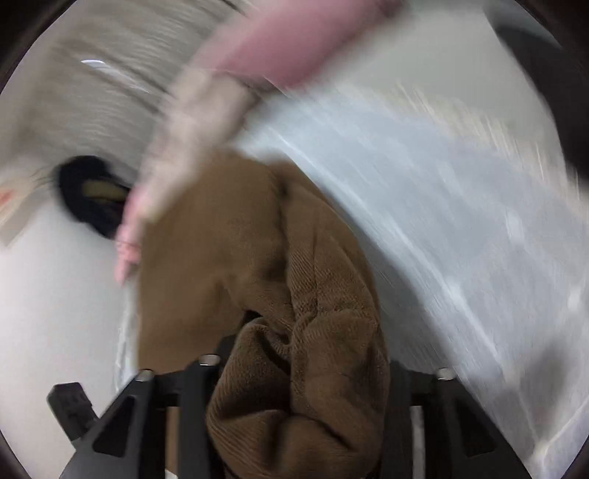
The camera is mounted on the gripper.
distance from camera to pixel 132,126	1.372 m
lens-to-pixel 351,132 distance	0.265 m
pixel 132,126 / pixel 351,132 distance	2.143 m
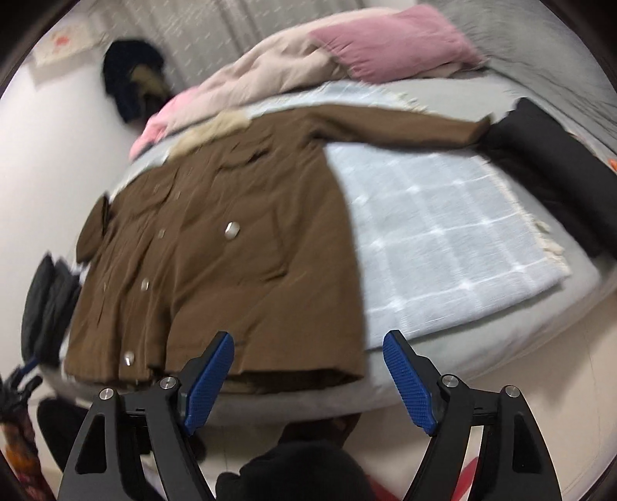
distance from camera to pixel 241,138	0.449 m
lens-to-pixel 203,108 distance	0.756 m
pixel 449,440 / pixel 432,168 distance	0.337 m
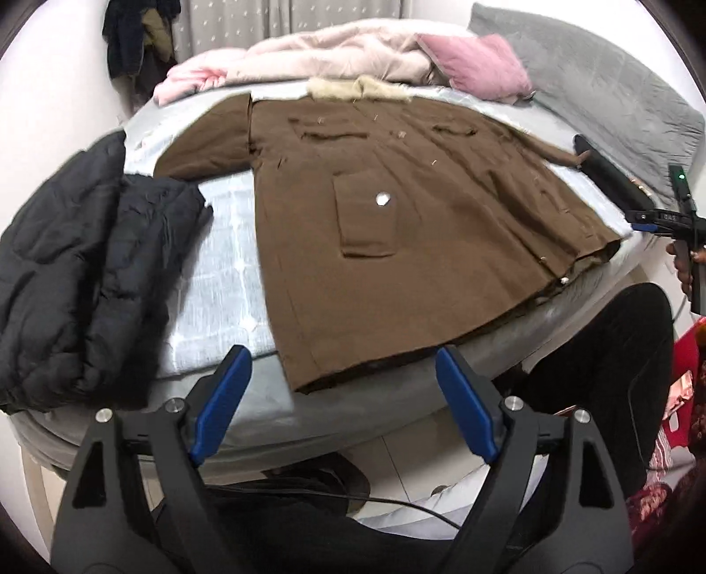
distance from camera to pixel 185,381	0.158 m
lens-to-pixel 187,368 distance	0.162 m
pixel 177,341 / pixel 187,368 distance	0.025 m
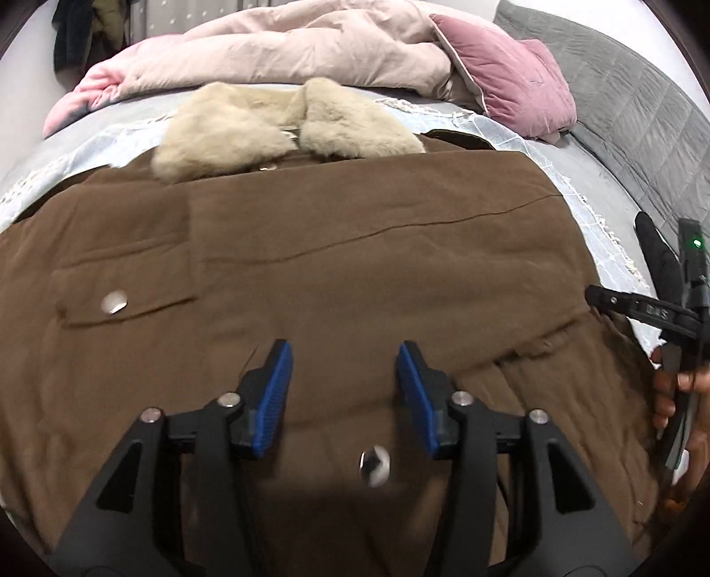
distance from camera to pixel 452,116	0.460 m
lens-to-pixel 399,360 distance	0.112 m
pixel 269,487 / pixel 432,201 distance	0.181 m
